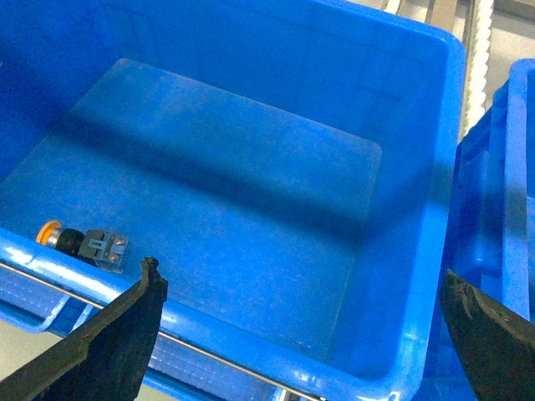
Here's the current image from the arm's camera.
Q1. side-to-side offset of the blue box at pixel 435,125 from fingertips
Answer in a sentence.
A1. Taken left-right from the claw, the blue box at pixel 435,125 is located 12 cm right.

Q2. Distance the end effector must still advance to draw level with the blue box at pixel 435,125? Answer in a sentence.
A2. The fingertips would draw level with the blue box at pixel 435,125 after a forward move of 19 cm.

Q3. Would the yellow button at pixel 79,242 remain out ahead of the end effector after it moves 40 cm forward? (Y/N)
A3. N.

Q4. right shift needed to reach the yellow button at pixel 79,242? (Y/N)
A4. N.

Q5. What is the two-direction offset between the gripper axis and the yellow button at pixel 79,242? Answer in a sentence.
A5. To line the gripper up with the yellow button at pixel 79,242 in its own frame, it should move 19 cm left and 11 cm down.

